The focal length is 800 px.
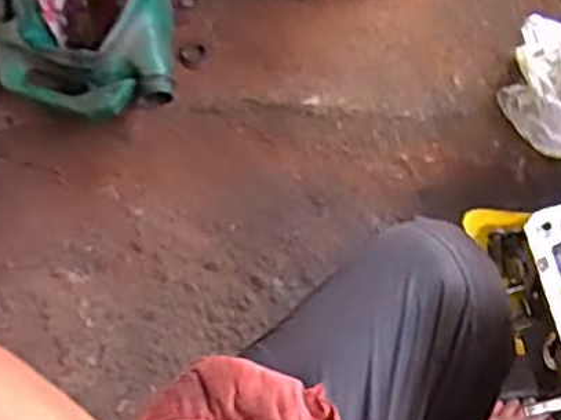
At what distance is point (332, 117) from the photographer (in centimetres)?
111.8

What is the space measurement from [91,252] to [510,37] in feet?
2.094

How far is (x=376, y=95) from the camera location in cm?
111.3

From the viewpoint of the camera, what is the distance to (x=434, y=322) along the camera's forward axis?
49.0 cm

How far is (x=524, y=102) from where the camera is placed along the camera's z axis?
1.036m

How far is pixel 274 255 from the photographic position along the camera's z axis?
42.42 inches

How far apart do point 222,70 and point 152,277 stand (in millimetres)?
304

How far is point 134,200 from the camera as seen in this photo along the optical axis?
113.8 cm

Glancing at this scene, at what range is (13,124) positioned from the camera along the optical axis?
1.191 meters

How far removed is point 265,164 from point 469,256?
620 mm

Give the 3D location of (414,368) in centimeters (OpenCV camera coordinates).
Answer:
(8.2, 9.8, 48.4)

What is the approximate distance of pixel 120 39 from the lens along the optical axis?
107.3 cm

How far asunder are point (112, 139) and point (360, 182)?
1.128 feet

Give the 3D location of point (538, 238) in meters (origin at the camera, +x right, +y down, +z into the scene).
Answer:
(0.142, 0.015, 0.430)

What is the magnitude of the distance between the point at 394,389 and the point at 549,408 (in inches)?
4.37

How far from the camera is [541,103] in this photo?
40.47 inches

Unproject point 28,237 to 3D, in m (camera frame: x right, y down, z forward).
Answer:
(-0.328, 0.043, 1.154)

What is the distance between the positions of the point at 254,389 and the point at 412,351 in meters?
0.099
